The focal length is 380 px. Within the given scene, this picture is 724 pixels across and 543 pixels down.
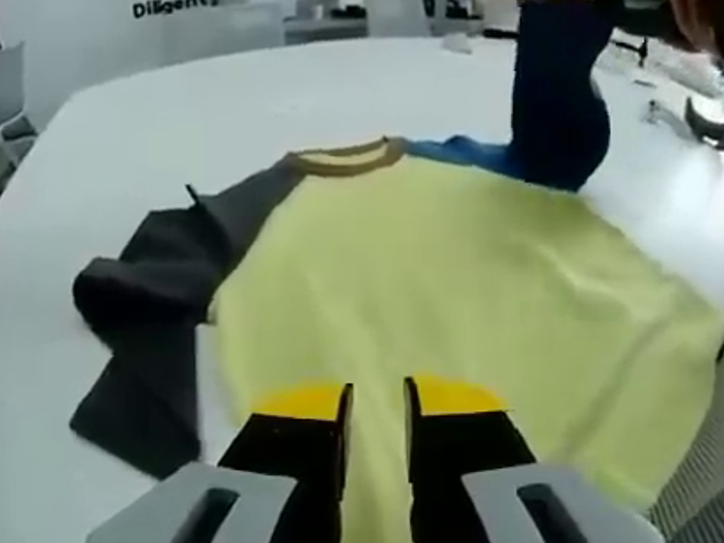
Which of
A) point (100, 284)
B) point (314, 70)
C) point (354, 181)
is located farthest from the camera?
point (314, 70)

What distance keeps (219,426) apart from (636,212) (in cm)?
43.6

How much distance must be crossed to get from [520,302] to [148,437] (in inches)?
9.78

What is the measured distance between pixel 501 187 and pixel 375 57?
67.2cm

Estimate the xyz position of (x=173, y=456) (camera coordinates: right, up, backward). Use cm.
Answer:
(-9.8, -10.2, -16.3)

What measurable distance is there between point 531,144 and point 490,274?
0.170 metres

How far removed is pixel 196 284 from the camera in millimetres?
243

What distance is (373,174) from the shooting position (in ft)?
1.209

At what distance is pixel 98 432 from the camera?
0.540 feet

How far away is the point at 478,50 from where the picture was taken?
40.20 inches

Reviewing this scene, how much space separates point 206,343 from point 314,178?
0.204 meters

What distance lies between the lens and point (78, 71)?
5.544 feet

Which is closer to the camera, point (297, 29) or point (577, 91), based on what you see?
point (577, 91)

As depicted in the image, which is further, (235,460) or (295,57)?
(295,57)

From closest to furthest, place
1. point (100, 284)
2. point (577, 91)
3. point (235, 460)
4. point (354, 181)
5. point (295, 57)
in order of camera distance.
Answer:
point (235, 460) < point (100, 284) < point (577, 91) < point (354, 181) < point (295, 57)

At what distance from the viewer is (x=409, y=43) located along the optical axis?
103.5cm

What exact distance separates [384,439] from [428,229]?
18.0 centimetres

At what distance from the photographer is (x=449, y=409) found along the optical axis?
0.304 feet

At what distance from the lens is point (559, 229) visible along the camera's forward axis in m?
0.306

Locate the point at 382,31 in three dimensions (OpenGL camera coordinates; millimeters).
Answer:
(118, 1405, -1889)

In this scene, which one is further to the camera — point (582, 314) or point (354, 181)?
point (354, 181)

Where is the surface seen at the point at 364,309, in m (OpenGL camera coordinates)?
(0.002, -0.025, -0.242)

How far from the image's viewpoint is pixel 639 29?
182 mm
